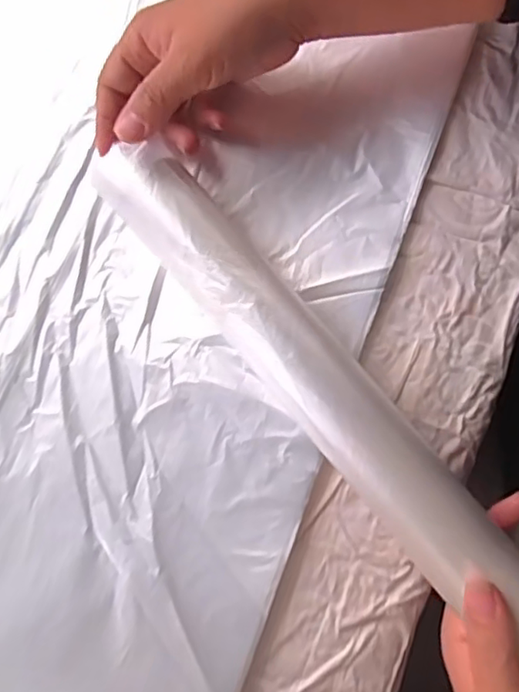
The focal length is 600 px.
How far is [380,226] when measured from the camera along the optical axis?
0.32 meters

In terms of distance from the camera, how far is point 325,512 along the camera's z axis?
32.5 cm

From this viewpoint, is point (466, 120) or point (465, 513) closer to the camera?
point (465, 513)

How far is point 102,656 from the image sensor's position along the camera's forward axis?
1.075 ft

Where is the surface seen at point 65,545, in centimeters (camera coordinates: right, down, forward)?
(-9.1, 9.2, 33.5)

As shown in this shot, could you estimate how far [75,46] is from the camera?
0.35 m

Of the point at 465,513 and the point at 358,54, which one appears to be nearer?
the point at 465,513

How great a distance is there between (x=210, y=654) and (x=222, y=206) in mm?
222

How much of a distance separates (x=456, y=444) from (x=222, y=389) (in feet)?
0.41

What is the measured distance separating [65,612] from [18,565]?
1.26 inches

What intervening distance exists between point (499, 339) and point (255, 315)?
0.14 metres

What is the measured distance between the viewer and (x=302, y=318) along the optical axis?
0.977 ft

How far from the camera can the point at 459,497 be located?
0.936 ft

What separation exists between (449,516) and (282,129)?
0.726ft

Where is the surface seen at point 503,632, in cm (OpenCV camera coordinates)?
(10.0, 11.1, 25.6)

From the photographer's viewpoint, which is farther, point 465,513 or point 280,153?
point 280,153

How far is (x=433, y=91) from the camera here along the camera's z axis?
32.1 centimetres

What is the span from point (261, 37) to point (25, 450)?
0.24 m

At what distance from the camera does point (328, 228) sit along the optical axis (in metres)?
0.33

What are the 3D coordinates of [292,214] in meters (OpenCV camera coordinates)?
(0.021, -0.077, 0.332)

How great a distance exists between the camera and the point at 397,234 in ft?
1.04
